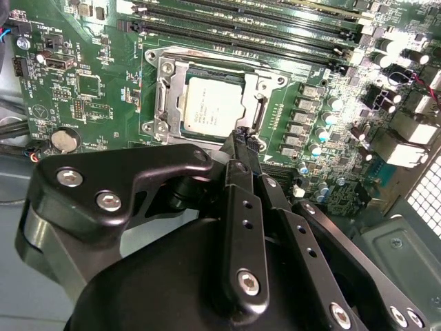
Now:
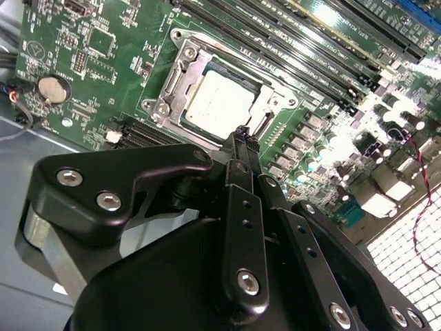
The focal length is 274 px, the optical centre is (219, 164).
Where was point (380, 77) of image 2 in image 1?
[362, 26]
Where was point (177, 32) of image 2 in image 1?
[150, 53]
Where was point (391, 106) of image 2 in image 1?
[385, 50]
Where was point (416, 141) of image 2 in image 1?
[426, 76]
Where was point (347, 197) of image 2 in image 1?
[371, 156]
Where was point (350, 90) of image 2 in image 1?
[335, 49]
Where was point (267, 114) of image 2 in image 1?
[260, 100]
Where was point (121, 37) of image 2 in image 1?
[104, 75]
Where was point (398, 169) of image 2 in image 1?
[416, 111]
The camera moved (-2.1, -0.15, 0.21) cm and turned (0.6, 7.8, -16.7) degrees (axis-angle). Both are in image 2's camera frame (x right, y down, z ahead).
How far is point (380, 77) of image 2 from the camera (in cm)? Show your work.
Same point in image 1: (362, 26)
Lens distortion: small
Corrected for the turn = (362, 26) rotated by (-0.6, -7.8, 16.7) degrees = (347, 77)
Disparity in x = 347 − 380 = -33 px
Pixels from centre = 347 − 219 = 128 px
Depth = (focal length × move right − pixels from centre × move ahead) / disparity = (274 × (-2.1) − 128 × 0.21) / (-33) = (-575.4 − 26.88) / (-33) = -602.28 / (-33) = 18.3 cm
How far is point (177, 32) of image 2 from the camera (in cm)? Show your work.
Same point in image 1: (150, 53)
Lens distortion: small
Corrected for the turn = (150, 53) rotated by (-0.6, -7.8, 16.7) degrees = (146, 31)
Disparity in x = 146 − 177 = -31 px
Pixels from centre = 146 − 219 = -73 px
Depth = (focal length × move right − pixels from centre × move ahead) / disparity = (274 × (-2.1) − (-73) × 0.21) / (-31) = (-575.4 − (-15.33)) / (-31) = -560.07 / (-31) = 18.1 cm
